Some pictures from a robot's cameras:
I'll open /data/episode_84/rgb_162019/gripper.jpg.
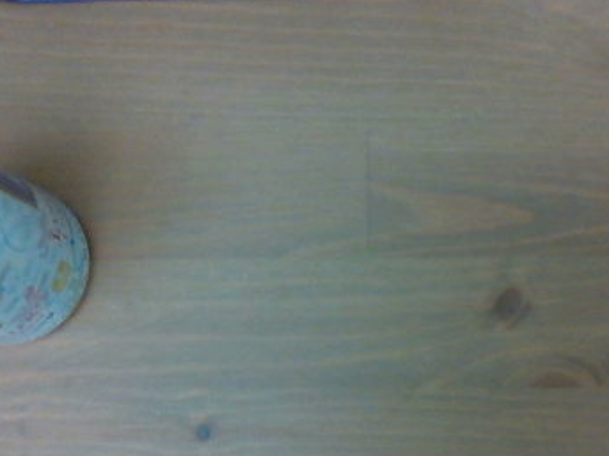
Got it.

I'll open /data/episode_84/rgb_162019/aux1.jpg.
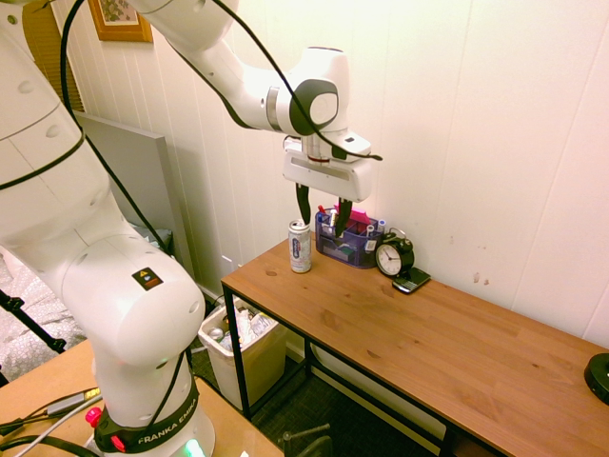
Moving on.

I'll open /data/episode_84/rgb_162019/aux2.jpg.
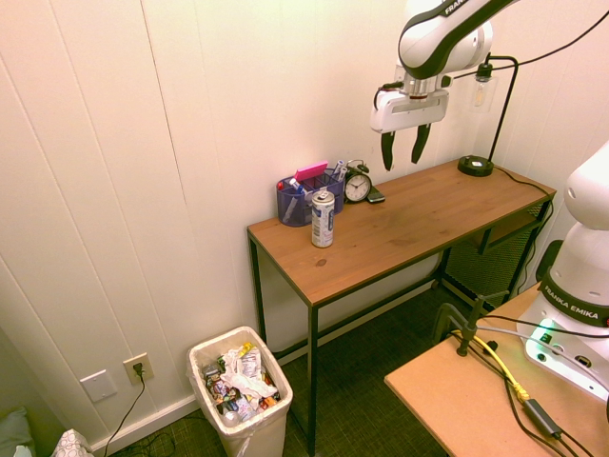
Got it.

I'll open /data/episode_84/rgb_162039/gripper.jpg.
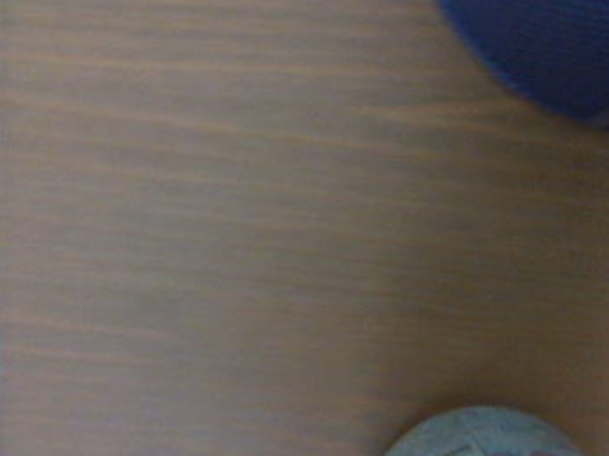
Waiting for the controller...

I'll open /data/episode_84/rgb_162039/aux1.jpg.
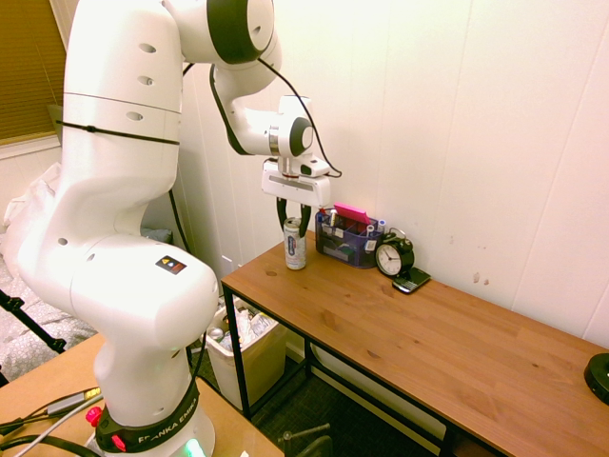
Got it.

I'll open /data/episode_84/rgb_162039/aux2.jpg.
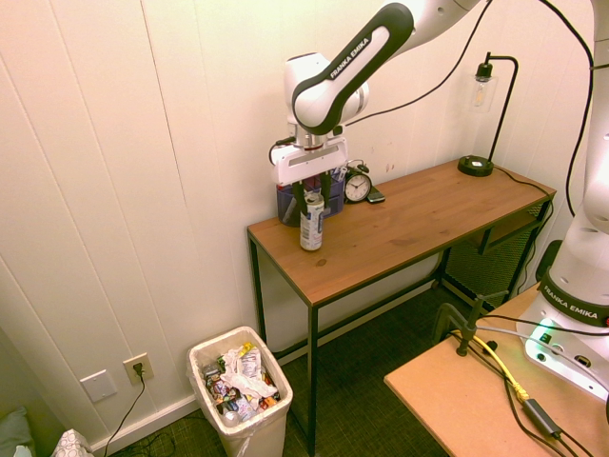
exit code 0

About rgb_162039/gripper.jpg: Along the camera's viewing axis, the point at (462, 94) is 262 millimeters out.
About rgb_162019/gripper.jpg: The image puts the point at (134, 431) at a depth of 372 millimeters.
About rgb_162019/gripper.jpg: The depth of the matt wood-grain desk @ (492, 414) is 362 millimeters.
